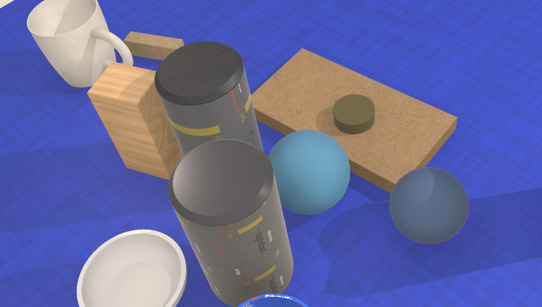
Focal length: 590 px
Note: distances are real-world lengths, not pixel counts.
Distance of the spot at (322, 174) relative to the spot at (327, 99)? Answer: 5 inches
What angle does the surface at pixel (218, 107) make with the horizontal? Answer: 90 deg
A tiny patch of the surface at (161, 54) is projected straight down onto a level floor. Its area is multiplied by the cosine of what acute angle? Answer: 90 deg
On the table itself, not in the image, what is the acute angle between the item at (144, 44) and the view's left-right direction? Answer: 21 deg
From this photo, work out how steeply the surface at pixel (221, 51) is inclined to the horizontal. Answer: 0 deg
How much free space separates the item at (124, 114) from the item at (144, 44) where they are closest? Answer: 4 inches
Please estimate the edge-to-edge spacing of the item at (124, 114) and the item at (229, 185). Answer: 3 inches
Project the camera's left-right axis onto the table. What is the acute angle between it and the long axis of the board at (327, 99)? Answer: 40 deg
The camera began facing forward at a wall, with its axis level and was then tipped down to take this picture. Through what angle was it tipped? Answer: 50 deg
